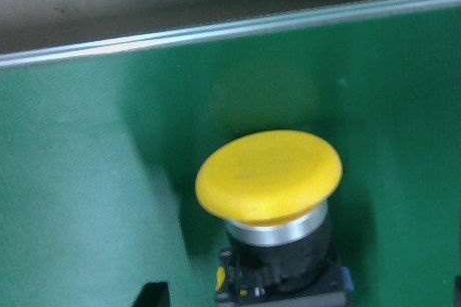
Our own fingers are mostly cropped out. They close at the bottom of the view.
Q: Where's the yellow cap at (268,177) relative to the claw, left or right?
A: Should be left.
